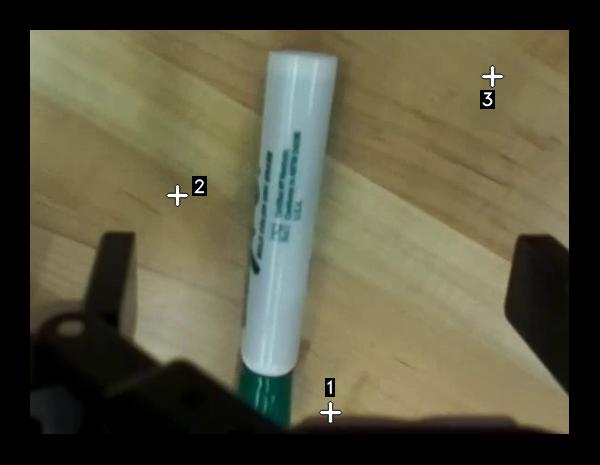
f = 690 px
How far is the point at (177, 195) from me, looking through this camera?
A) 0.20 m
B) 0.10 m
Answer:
A
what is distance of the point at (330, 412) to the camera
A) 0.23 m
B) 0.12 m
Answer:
A
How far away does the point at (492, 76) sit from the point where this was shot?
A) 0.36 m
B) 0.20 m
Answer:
B
